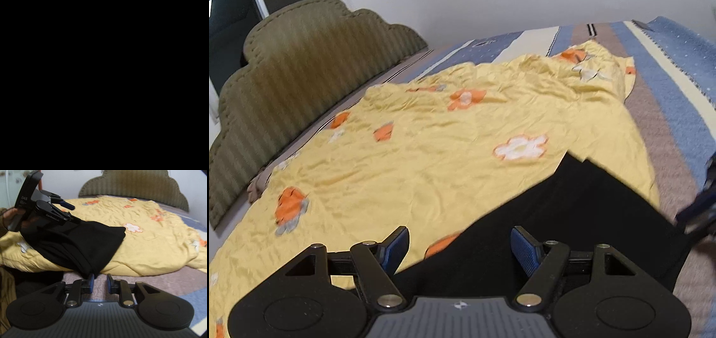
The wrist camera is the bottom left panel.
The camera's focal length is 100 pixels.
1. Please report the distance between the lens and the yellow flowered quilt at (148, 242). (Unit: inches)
Approx. 11.5 in.
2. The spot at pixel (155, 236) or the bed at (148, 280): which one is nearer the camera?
The bed at (148, 280).
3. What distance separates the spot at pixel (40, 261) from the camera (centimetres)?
Approx. 19.7 cm.
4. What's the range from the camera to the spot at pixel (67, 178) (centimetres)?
Approx. 120.5 cm.
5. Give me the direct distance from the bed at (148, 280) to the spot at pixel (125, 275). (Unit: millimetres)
Approx. 62 mm.
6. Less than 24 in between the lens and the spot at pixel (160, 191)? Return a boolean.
False
